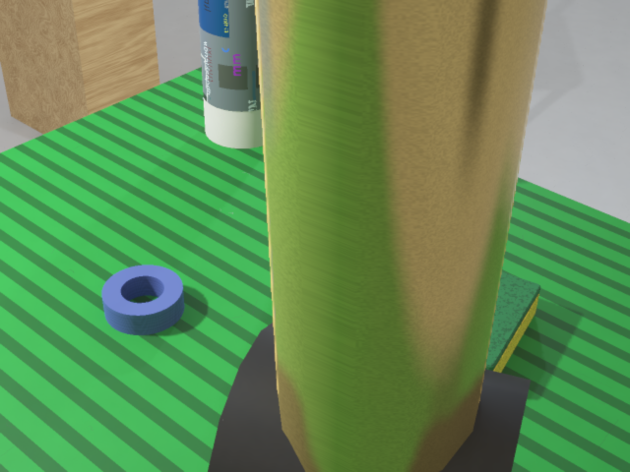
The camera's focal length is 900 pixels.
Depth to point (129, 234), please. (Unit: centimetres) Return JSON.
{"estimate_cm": 75.6}
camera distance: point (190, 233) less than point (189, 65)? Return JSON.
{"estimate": true}
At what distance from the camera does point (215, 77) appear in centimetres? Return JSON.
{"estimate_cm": 83.9}
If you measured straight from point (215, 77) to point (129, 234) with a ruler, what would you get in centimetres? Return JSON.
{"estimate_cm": 17.9}
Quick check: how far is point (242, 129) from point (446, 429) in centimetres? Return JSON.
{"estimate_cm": 59.2}
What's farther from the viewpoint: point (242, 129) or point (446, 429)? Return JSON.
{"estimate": "point (242, 129)"}
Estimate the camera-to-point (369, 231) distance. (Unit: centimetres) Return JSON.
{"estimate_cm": 24.3}
